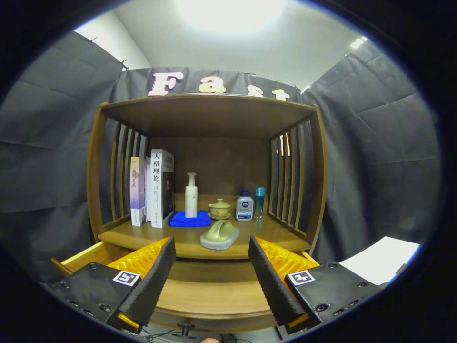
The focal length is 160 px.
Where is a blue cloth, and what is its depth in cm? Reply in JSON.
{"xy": [180, 222], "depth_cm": 46.4}
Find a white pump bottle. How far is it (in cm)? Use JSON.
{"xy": [191, 199], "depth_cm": 52.8}
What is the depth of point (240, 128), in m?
0.504
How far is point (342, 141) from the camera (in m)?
0.786
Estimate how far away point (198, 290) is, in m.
0.274
